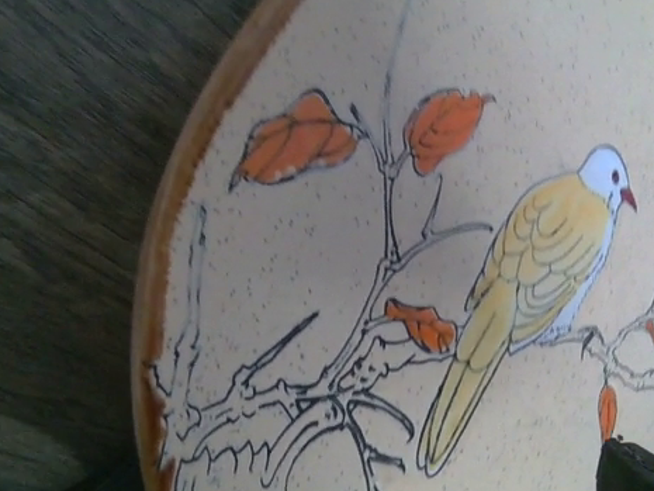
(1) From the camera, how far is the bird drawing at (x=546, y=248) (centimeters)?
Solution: 13.5 cm.
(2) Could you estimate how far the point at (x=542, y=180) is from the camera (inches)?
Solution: 5.3 in.
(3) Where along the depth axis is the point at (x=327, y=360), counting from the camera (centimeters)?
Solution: 10.2 cm.
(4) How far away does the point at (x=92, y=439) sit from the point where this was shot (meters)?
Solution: 0.093 m.
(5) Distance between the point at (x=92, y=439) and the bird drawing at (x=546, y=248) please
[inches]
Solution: 4.3 in.
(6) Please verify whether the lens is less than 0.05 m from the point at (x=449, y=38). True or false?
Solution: False.
